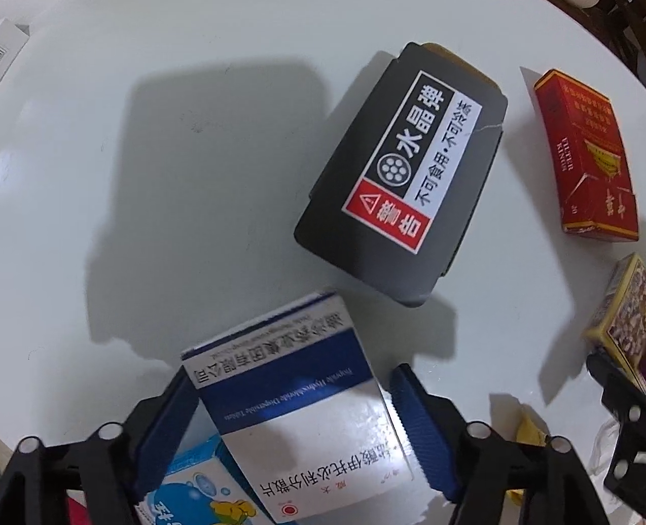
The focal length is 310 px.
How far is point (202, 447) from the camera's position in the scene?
107mm

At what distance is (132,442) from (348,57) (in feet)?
0.56

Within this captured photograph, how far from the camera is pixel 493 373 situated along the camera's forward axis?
12.0 centimetres

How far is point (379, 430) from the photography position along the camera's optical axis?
9.4 cm

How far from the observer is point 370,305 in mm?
120

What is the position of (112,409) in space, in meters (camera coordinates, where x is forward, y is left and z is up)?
(0.114, 0.102, -0.070)

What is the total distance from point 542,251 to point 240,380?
0.474 ft

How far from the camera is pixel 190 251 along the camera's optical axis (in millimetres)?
118

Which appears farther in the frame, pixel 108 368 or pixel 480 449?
pixel 108 368

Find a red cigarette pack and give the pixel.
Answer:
(587, 153)

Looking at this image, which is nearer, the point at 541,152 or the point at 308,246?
the point at 308,246

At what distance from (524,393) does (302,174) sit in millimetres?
146

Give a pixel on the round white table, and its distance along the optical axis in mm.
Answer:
(145, 159), 119 mm

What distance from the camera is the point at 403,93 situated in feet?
0.32

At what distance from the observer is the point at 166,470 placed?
68 millimetres

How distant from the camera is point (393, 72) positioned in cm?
9.9

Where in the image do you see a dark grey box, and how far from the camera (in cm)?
(404, 174), 9.7 cm

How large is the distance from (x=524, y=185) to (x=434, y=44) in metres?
0.08

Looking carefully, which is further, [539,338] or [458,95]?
[539,338]

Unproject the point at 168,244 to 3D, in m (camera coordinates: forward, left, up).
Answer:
(0.118, 0.064, 0.008)
